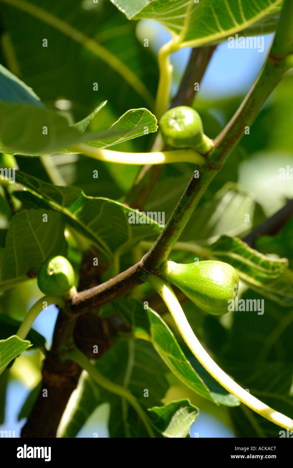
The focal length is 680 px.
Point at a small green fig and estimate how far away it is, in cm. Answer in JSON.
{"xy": [205, 283], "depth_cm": 34.7}
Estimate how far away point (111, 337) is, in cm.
51.9
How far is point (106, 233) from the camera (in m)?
0.469
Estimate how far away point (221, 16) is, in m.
0.478
